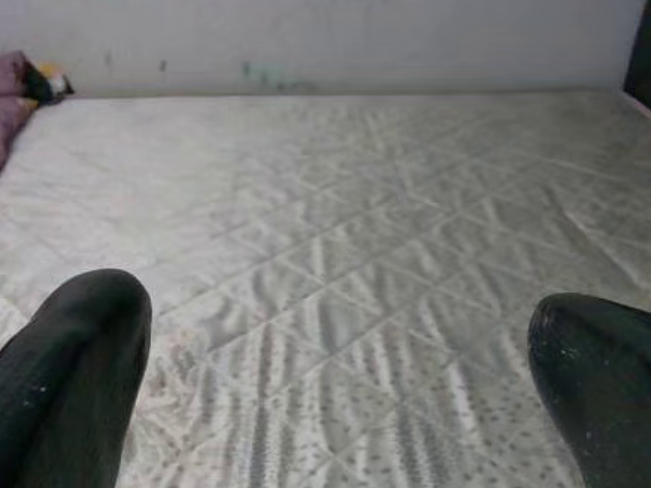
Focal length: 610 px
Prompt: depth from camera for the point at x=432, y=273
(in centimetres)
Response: It's roughly 79.6 centimetres from the lens.

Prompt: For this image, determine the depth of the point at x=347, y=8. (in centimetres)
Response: Around 131.1 centimetres.

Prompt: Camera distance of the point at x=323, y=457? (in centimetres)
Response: Approximately 54.4 centimetres.

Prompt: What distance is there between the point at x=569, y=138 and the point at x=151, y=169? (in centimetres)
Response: About 77.7 centimetres, straight-line.

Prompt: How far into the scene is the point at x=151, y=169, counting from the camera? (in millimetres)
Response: I'd estimate 1053 millimetres.

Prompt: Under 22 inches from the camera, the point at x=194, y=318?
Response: no

